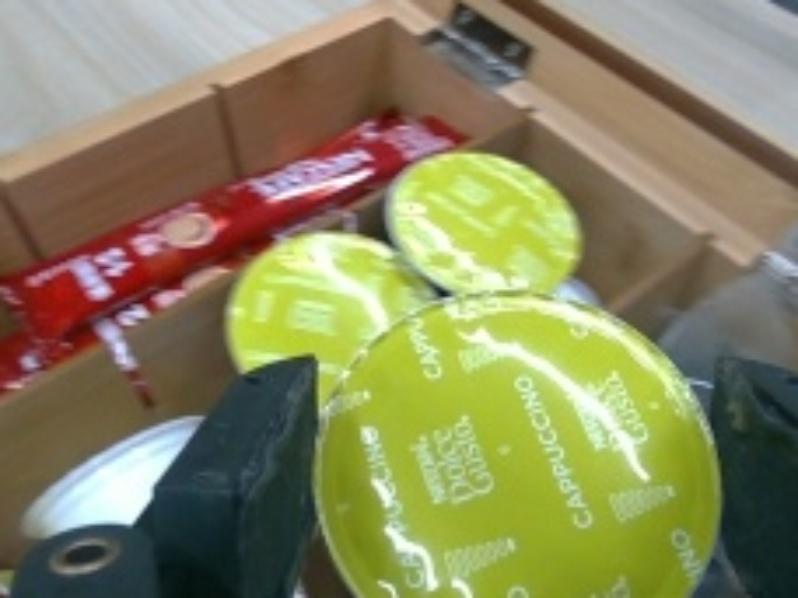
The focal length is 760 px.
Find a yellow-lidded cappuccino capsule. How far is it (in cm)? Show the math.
Position in the image: (516, 480)
Edges: (316, 486), (719, 486)
Span in pixels = 719 - 316 = 403 px
Real span ≈ 4.4 cm
Distance from the camera = focal length × real span / span in pixels = 760 × 4.4 / 403 = 8.3 cm
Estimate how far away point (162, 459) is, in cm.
18.4
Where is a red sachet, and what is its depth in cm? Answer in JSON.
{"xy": [85, 281], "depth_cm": 21.1}
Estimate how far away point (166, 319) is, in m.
0.18
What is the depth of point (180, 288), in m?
0.22
